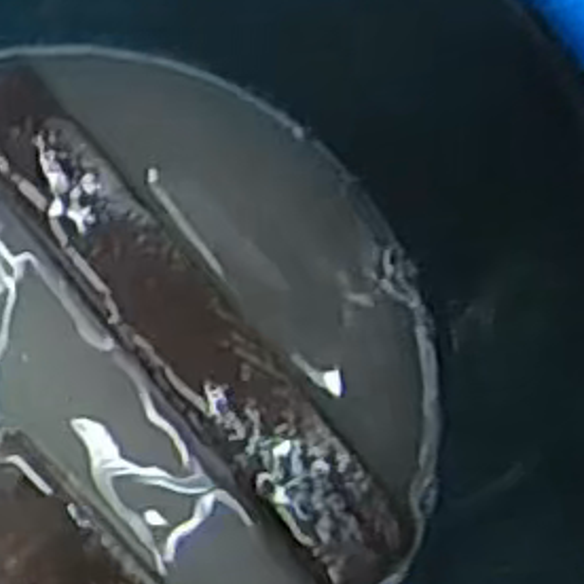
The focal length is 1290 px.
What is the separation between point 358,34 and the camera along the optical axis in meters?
0.453

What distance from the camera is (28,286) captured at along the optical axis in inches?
18.84

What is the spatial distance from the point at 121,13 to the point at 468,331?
169mm

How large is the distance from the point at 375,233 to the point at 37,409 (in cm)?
14.4

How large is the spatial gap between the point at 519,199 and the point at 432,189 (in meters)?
0.048

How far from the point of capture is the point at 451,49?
0.426 m

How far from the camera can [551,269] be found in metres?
0.407

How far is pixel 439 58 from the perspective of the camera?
17.08 inches

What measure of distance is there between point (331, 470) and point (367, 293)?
7.8 centimetres

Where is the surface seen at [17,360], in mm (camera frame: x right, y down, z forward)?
(-103, 25, 478)

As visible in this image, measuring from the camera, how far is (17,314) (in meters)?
0.480

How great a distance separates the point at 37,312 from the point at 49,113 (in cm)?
7.4

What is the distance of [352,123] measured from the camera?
48.5 cm

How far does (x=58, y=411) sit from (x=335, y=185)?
0.454 feet

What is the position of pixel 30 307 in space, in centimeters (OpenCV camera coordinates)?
(-9.8, 0.6, 47.9)

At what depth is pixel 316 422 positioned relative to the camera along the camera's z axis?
1.554ft

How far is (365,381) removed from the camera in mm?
525

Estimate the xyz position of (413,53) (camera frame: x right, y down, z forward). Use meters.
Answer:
(0.039, -0.077, 0.442)
